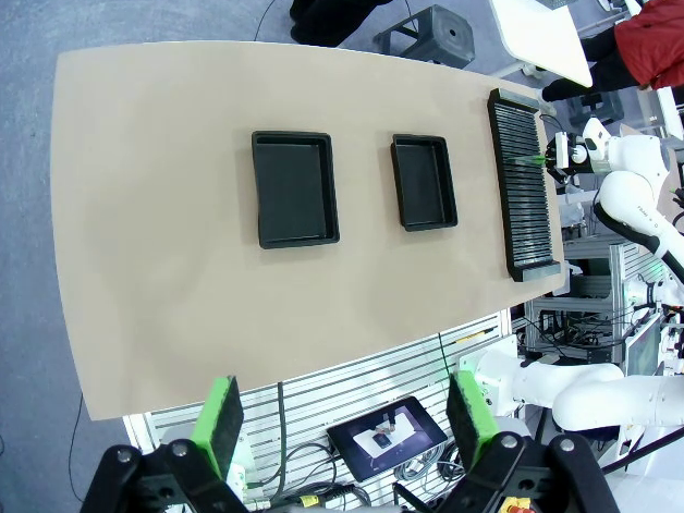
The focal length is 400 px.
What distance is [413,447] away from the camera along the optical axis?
2.624ft

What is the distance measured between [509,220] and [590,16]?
4074mm

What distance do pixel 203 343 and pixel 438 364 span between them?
0.622 m

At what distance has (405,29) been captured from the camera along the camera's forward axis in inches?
66.06

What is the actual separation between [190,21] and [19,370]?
5.078ft

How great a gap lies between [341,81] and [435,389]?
769mm

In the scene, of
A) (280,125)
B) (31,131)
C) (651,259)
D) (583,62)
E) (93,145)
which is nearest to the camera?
(93,145)

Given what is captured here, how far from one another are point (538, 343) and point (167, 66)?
2.281 meters

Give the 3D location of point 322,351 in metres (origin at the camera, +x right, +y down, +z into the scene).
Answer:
(-0.033, 0.166, 0.673)

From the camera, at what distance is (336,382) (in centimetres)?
83.5

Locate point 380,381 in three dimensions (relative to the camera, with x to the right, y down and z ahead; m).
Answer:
(0.090, 0.293, 0.886)

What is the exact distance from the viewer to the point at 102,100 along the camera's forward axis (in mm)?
504

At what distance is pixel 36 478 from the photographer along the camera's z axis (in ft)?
3.394

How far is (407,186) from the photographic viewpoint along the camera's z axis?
76.7 centimetres

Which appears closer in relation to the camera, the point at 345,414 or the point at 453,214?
the point at 453,214

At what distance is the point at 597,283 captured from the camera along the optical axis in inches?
81.86

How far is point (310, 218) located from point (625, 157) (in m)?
0.651

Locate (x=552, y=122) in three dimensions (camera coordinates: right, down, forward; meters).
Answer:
(1.644, -1.052, 2.642)

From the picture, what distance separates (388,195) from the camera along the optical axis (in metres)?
0.745

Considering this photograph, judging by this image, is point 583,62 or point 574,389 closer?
point 574,389

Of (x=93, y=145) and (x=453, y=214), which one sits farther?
(x=453, y=214)

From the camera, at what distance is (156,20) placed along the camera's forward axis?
1.288 metres

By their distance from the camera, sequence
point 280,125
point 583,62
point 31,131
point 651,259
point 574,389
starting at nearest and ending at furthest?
point 280,125
point 574,389
point 31,131
point 583,62
point 651,259
